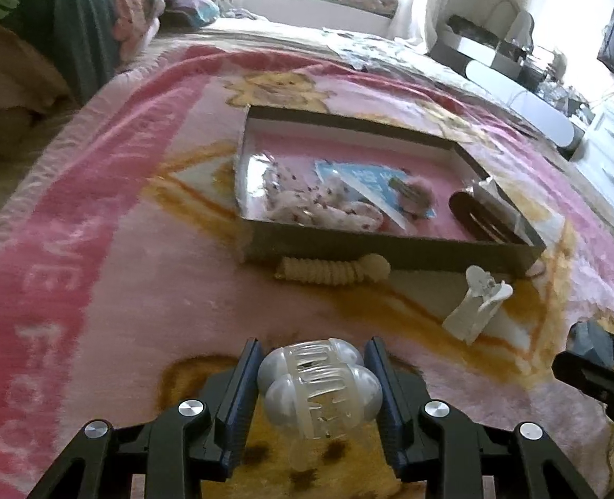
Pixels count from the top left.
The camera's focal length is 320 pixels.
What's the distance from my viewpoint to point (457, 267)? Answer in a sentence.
That's 26.2 cm.
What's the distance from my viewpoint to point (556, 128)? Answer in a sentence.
That's 135.4 cm.
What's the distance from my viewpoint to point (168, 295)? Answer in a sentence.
That's 19.6 cm.
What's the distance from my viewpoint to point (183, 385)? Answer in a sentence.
That's 15.5 cm.
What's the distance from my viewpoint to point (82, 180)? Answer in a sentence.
That's 26.8 cm.
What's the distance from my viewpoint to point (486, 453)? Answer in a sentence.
That's 5.9 cm.
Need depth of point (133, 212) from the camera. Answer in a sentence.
I'd say 24.9 cm.
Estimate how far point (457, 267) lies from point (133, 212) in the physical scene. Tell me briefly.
About 28.5 cm, straight-line.
